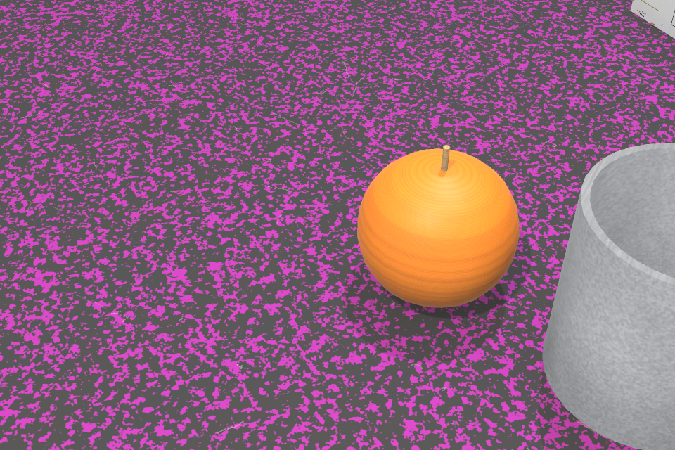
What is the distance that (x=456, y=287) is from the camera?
33.6cm

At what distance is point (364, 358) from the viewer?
1.133ft

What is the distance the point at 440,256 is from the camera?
1.077 feet

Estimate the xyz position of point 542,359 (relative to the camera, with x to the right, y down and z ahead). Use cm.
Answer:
(7.7, 5.1, 34.6)

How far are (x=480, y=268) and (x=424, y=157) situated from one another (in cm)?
4.8

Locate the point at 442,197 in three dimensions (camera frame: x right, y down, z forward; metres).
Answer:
(0.038, -0.010, 0.330)

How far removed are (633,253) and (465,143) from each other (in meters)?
0.12

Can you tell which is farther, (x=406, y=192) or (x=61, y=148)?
(x=61, y=148)

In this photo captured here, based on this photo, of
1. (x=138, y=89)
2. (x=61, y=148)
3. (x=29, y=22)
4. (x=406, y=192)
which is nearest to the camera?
(x=406, y=192)

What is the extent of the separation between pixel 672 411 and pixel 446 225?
9.7 centimetres

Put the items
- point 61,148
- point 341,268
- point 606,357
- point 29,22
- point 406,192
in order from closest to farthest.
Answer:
point 606,357 < point 406,192 < point 341,268 < point 61,148 < point 29,22

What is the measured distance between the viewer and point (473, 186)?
334mm

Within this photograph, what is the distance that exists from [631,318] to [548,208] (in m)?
0.13

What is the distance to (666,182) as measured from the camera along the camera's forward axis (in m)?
0.33

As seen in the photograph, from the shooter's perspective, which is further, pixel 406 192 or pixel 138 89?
pixel 138 89

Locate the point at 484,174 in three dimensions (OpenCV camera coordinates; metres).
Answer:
(0.055, -0.019, 0.342)

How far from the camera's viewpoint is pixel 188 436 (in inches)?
12.50

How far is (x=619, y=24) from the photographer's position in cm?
54.0

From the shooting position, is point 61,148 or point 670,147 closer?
point 670,147

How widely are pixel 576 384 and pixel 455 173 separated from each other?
86mm

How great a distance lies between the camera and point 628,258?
10.85 inches

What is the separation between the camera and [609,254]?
0.28m

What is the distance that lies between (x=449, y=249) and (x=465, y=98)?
171 mm
